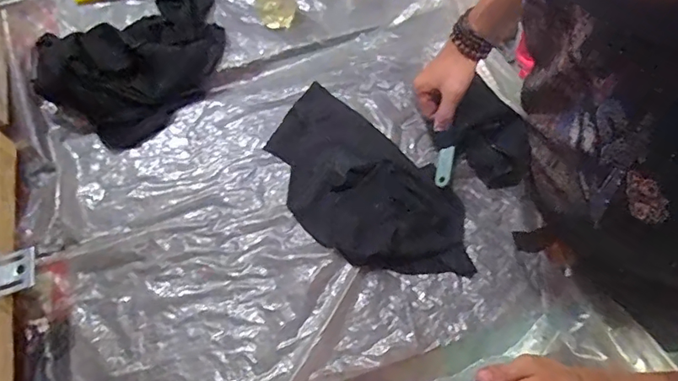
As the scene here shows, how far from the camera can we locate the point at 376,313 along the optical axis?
589 mm

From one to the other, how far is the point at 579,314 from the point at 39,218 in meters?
0.702

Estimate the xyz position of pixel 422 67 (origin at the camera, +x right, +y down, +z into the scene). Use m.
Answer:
(0.127, -0.189, 0.750)

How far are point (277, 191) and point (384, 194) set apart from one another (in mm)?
147

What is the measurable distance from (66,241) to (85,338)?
0.136m

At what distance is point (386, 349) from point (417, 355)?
0.036 meters

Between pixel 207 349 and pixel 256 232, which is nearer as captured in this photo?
pixel 207 349

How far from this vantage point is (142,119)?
74.5 centimetres

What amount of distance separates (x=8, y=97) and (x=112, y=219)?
27.2 cm

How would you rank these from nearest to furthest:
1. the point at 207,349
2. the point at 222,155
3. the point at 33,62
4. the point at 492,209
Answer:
the point at 207,349 → the point at 492,209 → the point at 222,155 → the point at 33,62

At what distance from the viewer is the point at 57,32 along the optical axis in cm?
84.4

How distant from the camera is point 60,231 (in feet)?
2.159

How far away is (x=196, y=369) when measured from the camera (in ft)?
1.885

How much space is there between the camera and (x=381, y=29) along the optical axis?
80.4 cm

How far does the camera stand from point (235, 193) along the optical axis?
67.8 cm

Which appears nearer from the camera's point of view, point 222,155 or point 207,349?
point 207,349

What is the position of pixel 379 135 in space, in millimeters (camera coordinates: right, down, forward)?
(59, -79, 705)

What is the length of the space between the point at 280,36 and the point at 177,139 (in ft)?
0.802

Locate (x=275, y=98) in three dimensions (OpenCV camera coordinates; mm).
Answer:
(-97, -140, 744)

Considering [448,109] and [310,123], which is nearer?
[448,109]

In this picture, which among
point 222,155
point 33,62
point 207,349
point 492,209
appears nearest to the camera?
point 207,349

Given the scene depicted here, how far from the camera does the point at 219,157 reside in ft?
2.335

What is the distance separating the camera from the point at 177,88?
0.763m
